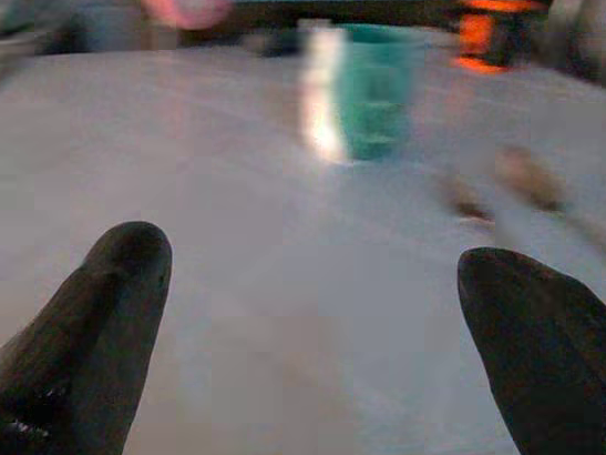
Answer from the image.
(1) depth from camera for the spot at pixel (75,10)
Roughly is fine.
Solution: 36 in
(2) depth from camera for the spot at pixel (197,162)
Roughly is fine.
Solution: 14 in
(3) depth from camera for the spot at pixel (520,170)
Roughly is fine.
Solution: 12 in
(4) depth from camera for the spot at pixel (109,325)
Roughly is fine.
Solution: 3 in
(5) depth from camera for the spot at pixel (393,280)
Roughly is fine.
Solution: 9 in
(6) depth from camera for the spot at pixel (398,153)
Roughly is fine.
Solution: 14 in
